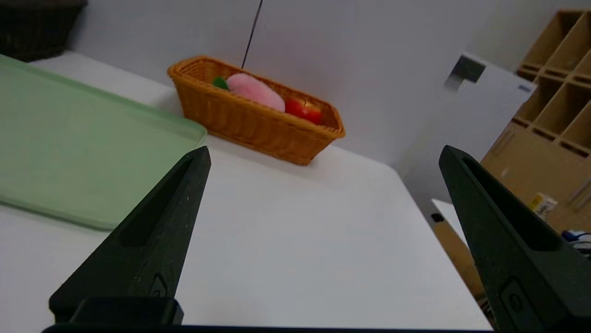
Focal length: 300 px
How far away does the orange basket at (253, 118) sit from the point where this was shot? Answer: Approximately 47 cm
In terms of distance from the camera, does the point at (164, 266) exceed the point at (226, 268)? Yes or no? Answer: No
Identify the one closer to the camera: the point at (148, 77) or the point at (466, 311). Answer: The point at (466, 311)
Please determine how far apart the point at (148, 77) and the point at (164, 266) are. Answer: Approximately 64 cm
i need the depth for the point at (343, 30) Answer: Approximately 58 cm
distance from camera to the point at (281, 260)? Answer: Approximately 31 cm
